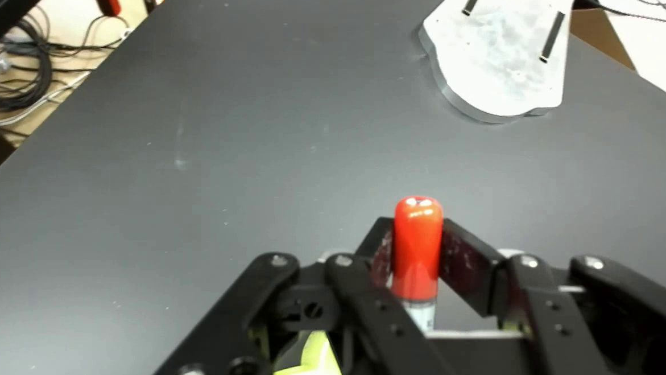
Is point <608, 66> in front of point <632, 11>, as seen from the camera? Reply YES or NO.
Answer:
YES.
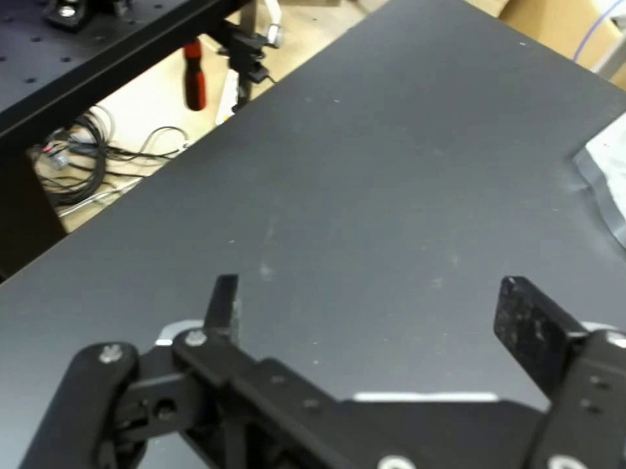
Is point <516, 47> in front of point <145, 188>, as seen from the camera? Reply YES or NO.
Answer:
NO.
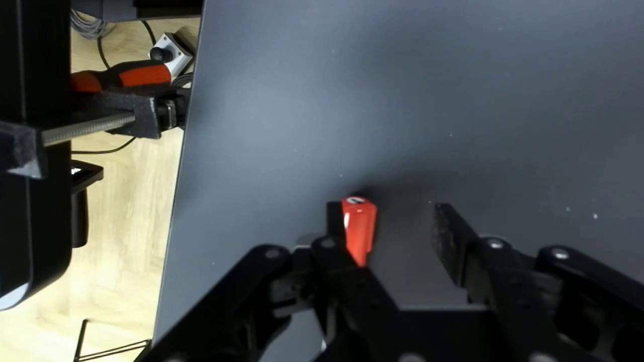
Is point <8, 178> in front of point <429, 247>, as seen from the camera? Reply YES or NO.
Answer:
YES.
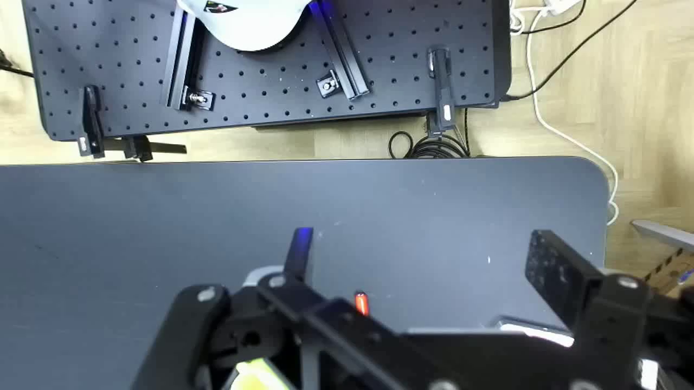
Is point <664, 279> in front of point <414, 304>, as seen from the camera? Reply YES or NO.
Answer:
NO.
